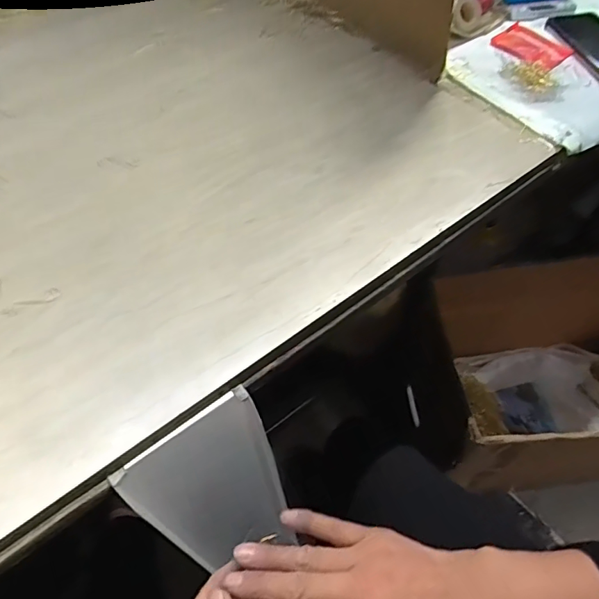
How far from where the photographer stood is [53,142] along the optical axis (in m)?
0.575

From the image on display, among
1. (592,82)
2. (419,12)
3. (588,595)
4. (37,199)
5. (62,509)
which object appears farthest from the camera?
(592,82)

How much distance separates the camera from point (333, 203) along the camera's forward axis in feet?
1.724

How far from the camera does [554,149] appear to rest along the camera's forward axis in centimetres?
57.5

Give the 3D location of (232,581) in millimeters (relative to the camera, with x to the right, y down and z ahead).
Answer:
(-44, 184, 328)

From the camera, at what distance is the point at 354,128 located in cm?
58.3

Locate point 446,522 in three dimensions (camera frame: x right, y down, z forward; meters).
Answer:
(0.185, 0.280, 0.634)

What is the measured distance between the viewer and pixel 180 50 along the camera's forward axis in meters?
0.661

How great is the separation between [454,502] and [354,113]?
1.602ft

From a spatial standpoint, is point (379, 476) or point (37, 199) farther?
point (379, 476)

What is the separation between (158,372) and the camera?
16.07 inches

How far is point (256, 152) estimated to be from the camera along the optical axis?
55.0 centimetres

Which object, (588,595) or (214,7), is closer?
(588,595)

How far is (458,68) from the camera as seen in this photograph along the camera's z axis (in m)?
0.643

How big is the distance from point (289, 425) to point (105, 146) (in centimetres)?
80.0

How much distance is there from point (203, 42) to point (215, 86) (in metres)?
0.103

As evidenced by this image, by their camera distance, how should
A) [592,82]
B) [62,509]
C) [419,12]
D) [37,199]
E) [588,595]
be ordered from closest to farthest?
1. [588,595]
2. [62,509]
3. [37,199]
4. [419,12]
5. [592,82]

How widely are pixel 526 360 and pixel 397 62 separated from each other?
924mm

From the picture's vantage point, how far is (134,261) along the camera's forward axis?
465mm

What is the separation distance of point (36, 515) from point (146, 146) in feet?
1.278

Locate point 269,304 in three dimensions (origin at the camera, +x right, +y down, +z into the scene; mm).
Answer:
(-26, 5, 441)

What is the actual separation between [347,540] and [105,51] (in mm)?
650

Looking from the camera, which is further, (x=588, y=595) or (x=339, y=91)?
(x=339, y=91)
